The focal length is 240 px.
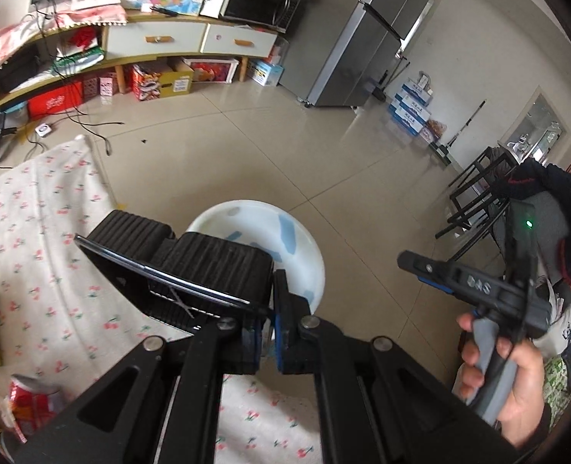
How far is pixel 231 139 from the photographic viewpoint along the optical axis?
2.884 ft

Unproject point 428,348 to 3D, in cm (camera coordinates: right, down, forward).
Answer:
(57.1, 46.8, 72.3)

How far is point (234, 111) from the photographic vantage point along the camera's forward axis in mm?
1011

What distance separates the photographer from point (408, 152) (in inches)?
71.51

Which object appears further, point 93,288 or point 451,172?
point 451,172

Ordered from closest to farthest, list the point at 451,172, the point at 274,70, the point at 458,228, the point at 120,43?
the point at 120,43 → the point at 274,70 → the point at 458,228 → the point at 451,172

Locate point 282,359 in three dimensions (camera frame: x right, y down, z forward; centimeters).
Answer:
(0.0, 4.0, 6.7)

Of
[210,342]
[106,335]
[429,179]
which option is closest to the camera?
[210,342]

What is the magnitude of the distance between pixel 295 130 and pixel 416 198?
877 millimetres

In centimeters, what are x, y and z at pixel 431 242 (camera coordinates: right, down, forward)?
(81.6, 7.0, 112.7)

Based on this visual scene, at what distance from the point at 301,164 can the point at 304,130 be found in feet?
1.02

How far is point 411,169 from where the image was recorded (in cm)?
159.8

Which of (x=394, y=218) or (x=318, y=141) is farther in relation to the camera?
(x=318, y=141)

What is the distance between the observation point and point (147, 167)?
2.097ft

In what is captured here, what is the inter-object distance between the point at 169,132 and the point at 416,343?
1228 millimetres

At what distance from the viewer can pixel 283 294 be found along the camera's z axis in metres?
0.10

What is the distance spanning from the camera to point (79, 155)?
22.9cm

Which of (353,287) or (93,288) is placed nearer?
(93,288)

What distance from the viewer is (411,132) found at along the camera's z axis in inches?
93.83

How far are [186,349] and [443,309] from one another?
1.18m

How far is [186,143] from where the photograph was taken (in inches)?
30.12

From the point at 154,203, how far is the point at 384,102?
3.26 m

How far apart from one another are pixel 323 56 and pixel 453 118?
2.32m
